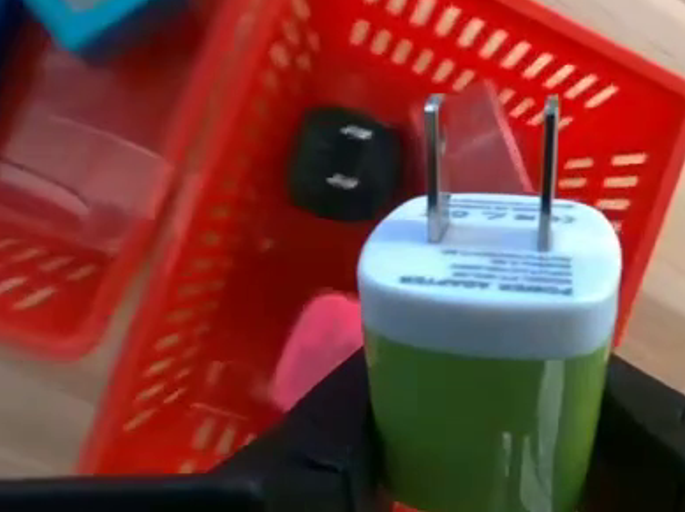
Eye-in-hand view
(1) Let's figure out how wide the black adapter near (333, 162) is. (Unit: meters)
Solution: 0.031
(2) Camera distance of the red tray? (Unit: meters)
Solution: 0.181
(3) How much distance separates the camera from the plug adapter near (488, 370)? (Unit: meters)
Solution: 0.065
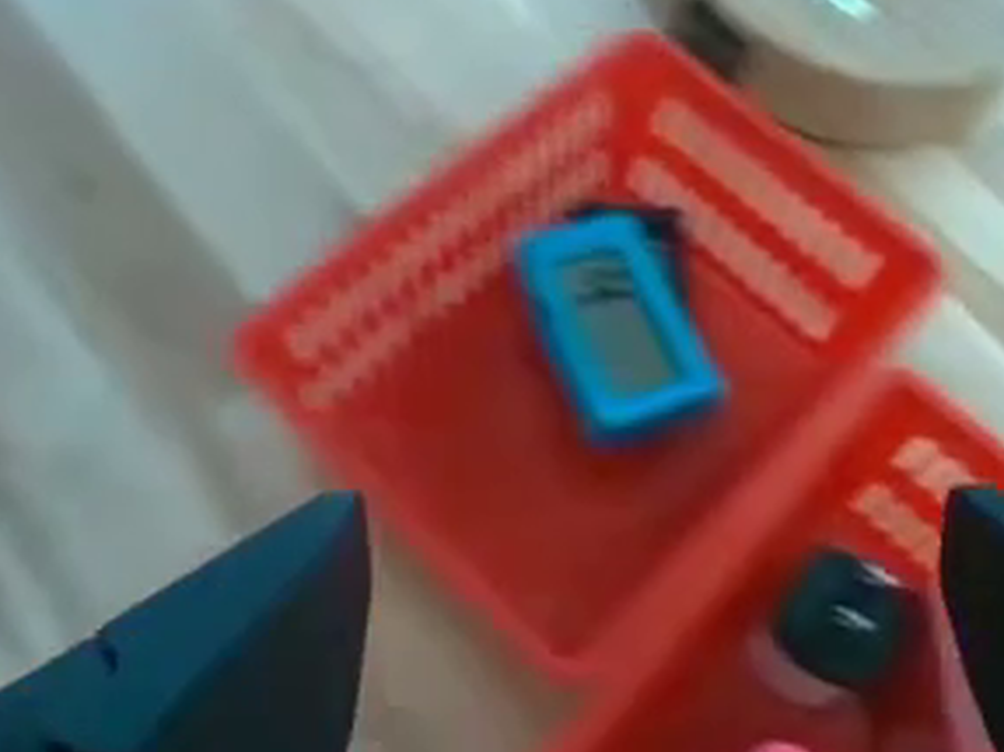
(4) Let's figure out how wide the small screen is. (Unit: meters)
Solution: 0.039
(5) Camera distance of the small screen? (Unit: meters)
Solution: 0.297
